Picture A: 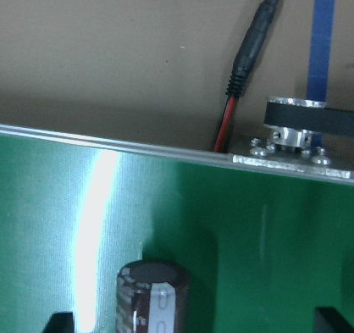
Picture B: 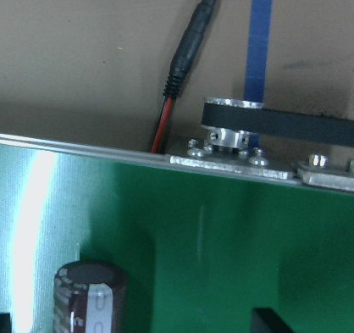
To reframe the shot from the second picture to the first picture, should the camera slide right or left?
Left.
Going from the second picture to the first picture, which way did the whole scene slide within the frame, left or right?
Right.
